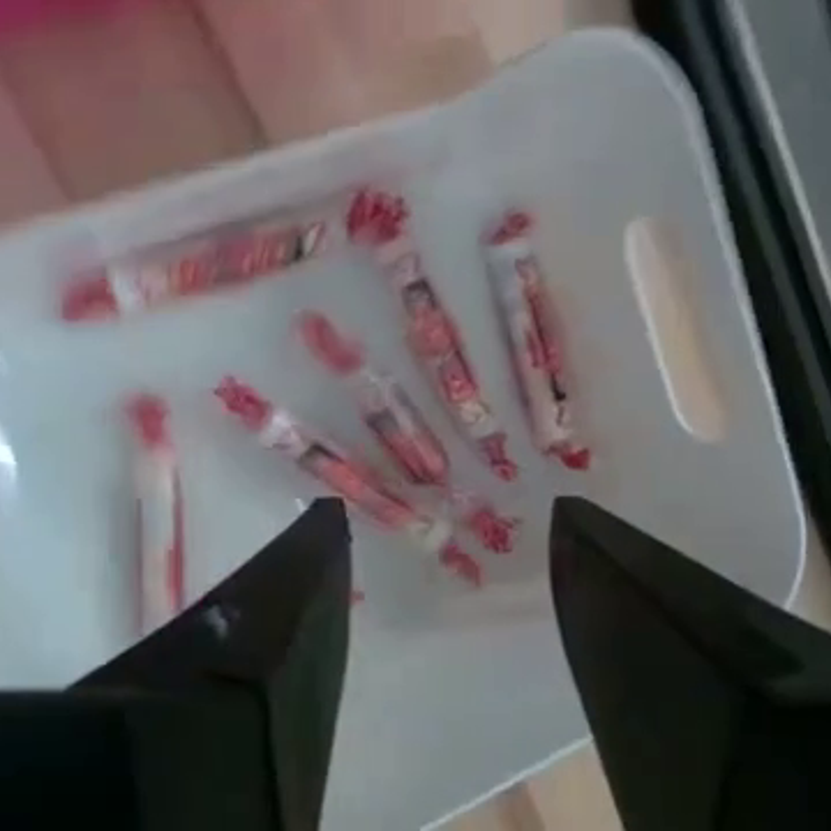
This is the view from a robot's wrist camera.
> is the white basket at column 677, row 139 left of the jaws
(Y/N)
N
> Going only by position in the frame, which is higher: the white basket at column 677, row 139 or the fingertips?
the white basket at column 677, row 139
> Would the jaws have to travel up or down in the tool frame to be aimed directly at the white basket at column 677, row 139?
up
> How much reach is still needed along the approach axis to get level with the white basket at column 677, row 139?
0.075 m
